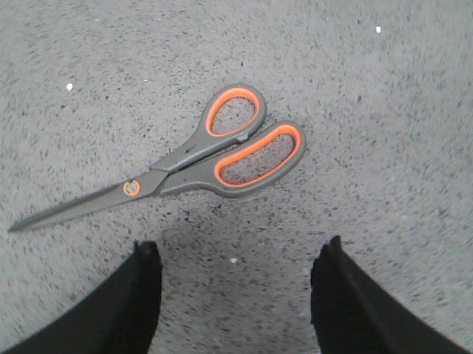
Prompt: Left or right of the gripper: the scissors located at (189, 167)? Reply in plain English.
Response: Left for the scissors located at (189, 167).

Prompt: Moving forward 8 centimeters along where it's aimed, does the hand stay short of the scissors located at (189, 167)? (yes/no)
Response: yes

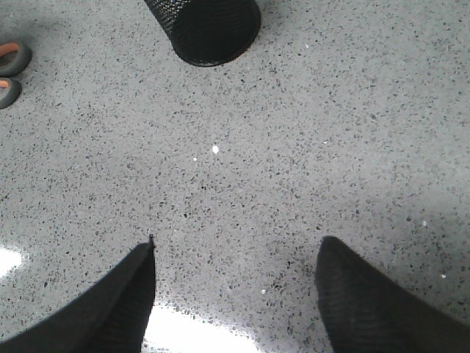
Prompt: Left or right of the gripper: the scissors located at (15, 65)? Reply in plain English.
Response: Left for the scissors located at (15, 65).

Prompt: Moving forward 10 centimeters along where it's aimed, does the hand stay short of the scissors located at (15, 65)? (yes/no)
Response: yes

